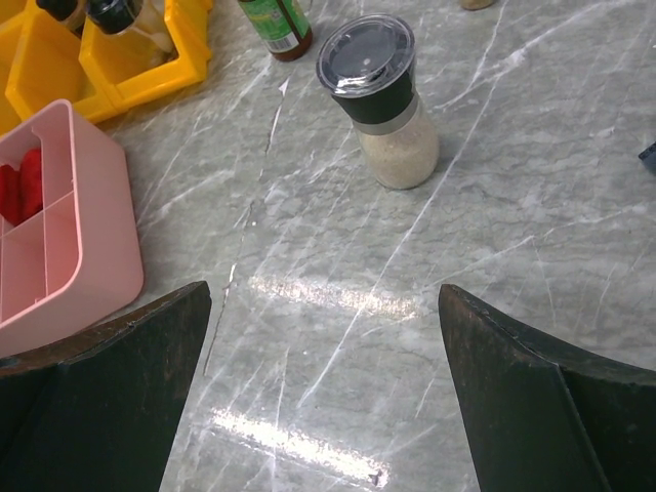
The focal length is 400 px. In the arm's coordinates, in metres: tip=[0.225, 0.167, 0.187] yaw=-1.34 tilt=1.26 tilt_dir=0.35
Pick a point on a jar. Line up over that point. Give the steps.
Jar: pixel (365, 64)
Spot straight below the gripper: (418, 346)
Offset right in the picture ≈ 0.007 m (measured in the arm's xy plane; from this camera angle, the point appears left of the landing spot)
Offset up in the picture ≈ 0.150 m
Picture right, in the arm's axes = (cos(yaw), sin(yaw)) = (cos(-1.34), sin(-1.34)) = (0.229, -0.973)
Picture up, in the arm's axes = (-sin(yaw), cos(yaw)) = (0.973, 0.229)
Move = offset right * picture right + offset up * picture up = 0.007 * (0.229, -0.973) + 0.150 * (0.973, 0.229) = (0.148, 0.028) m
New position = tip + move = (0.225, 0.167) + (0.148, 0.028) = (0.373, 0.195) m
Distance to move = sqrt(0.148^2 + 0.028^2) = 0.151 m
Lined up before the move (within 0.02 m)? 0.151 >= 0.02, so no
